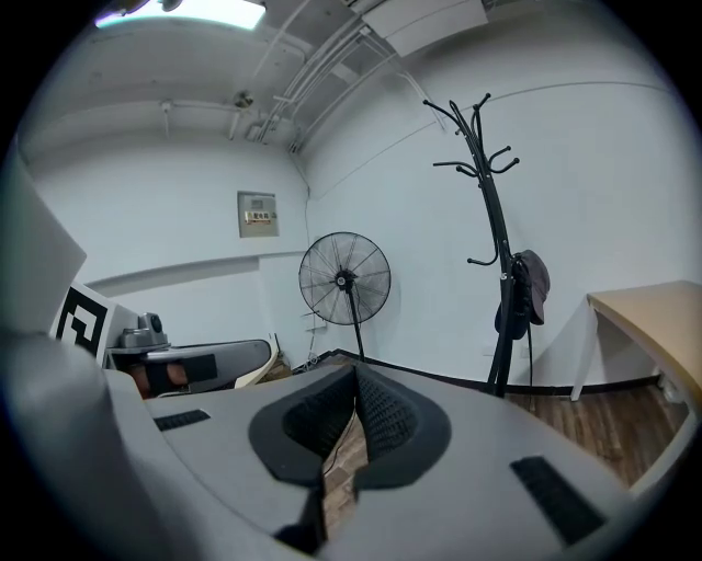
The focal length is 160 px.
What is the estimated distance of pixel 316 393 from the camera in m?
0.071

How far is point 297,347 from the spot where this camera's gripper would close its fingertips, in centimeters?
216.7

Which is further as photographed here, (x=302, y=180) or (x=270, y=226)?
(x=302, y=180)

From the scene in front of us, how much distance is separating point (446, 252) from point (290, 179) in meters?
2.204

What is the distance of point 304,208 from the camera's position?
216.7 cm

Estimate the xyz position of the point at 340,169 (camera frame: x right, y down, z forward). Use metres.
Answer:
(-0.156, -1.324, 1.723)

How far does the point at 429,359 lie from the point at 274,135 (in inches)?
129.14

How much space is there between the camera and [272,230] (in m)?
1.871

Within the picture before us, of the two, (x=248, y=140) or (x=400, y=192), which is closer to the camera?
(x=400, y=192)

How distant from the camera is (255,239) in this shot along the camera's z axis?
1.721 metres

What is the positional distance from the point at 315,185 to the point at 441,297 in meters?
2.078

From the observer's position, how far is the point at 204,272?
1426mm

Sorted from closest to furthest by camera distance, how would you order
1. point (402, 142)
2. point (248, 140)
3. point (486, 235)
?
1. point (486, 235)
2. point (402, 142)
3. point (248, 140)

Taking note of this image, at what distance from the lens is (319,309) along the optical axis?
1383 millimetres

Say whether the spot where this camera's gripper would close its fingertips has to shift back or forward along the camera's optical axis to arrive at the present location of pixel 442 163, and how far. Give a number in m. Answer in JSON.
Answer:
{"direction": "forward", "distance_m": 0.510}

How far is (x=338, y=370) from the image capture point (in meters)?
0.098

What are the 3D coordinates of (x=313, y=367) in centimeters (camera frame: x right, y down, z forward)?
(-53.5, 111.6, 202.0)

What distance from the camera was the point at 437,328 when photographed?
1.283 meters

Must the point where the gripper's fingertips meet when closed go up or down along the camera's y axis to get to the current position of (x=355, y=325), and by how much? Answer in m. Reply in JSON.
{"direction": "down", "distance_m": 0.346}

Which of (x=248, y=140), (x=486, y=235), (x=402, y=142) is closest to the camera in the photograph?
(x=486, y=235)

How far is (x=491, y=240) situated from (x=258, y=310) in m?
2.299

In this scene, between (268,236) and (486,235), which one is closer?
(486,235)

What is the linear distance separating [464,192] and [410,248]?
0.599 metres

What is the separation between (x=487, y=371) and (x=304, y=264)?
170.1 centimetres

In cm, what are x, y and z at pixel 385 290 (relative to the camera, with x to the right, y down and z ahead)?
(26.9, 7.0, 140.2)

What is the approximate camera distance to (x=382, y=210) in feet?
4.817

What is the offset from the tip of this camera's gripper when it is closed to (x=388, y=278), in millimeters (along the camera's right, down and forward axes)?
(301, -85, 1283)
